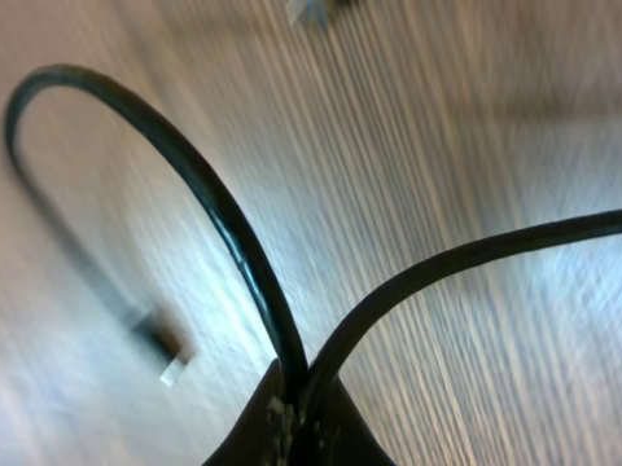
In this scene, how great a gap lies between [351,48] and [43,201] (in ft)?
0.533

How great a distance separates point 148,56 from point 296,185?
0.256 ft

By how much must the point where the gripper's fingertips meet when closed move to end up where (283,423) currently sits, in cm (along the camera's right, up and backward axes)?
(-0.3, 0.4, 2.9)

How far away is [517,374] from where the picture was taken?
0.149 meters

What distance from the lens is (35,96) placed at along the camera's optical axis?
0.186 metres

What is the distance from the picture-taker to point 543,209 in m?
0.132

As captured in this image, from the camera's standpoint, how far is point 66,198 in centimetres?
19.6

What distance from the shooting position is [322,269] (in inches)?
6.41

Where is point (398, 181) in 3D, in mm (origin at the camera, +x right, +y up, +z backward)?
(30, 18, -145)

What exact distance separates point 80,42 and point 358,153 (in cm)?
12.5

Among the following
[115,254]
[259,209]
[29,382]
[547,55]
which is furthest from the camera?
[29,382]

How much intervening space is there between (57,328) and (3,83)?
12.4 centimetres

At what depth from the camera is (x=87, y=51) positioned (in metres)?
0.172

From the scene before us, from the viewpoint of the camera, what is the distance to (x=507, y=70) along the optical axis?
12.6cm

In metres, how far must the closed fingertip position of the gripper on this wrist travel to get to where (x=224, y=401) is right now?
0.118

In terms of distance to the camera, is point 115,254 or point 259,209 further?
point 115,254

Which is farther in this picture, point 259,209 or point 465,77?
point 259,209

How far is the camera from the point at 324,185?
0.154 meters

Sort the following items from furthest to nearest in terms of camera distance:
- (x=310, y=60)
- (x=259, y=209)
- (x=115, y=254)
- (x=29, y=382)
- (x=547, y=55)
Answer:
(x=29, y=382) > (x=115, y=254) > (x=259, y=209) > (x=310, y=60) > (x=547, y=55)

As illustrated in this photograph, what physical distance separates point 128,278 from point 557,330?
0.582 ft

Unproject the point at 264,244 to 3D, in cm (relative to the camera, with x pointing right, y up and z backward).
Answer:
(-1.8, -0.4, -16.8)

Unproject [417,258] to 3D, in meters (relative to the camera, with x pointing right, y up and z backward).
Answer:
(0.038, -0.009, -0.150)

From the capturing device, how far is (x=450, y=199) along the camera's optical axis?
0.141m

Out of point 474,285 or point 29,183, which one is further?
point 29,183

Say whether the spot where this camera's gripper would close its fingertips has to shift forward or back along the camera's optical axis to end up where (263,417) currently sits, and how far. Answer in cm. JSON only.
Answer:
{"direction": "back", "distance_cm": 2.8}

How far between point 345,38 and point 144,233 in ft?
0.384

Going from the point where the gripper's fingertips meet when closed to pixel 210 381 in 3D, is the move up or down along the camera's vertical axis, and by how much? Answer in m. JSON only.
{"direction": "down", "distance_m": 0.036}
